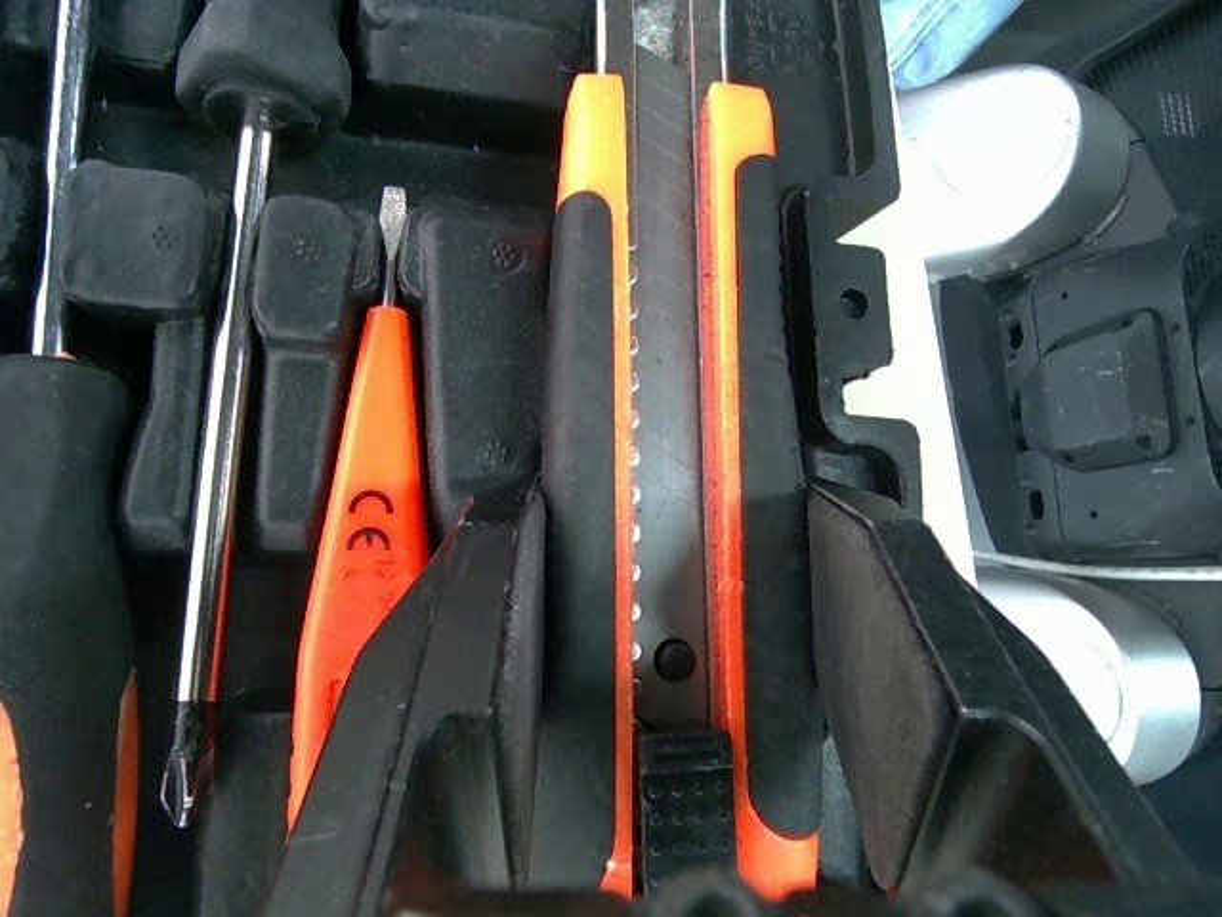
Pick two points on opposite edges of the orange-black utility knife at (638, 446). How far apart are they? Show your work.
Actual size ~ 3.6 cm
Endpoints: (545, 444), (799, 450)
Apparent size = sqrt((799 - 545)**2 + (450 - 444)**2) = 254 px
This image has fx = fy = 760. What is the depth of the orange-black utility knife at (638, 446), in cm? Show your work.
Distance from the camera = focal length * actual size / apparent size = 760 * 3.6 / 254 = 10.8 cm
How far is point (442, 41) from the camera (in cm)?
11.3
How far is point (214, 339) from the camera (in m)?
0.10
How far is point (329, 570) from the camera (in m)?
0.10
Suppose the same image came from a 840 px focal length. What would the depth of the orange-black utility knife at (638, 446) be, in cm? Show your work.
Distance from the camera = focal length * actual size / apparent size = 840 * 3.6 / 254 = 11.9 cm
